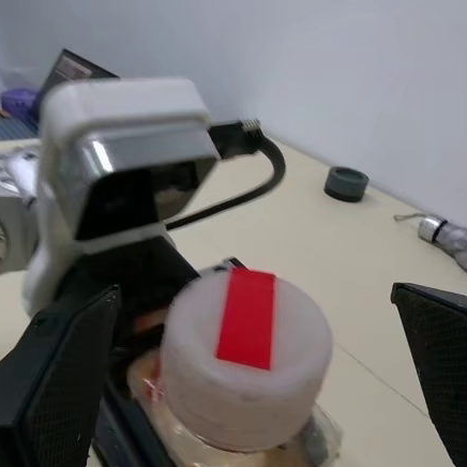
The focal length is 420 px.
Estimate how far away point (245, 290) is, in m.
0.106
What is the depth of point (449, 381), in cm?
8.1
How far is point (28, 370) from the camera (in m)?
0.065
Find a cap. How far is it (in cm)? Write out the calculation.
Position in the image: (249, 333)
Edges: (221, 448), (265, 275)
Span in pixels = sqrt((265 - 221)^2 + (448 - 275)^2) = 179 px
Physical span ≈ 4.3 cm
Distance from the camera = focal length * physical span / span in pixels = 420 * 4.3 / 179 = 10.1 cm
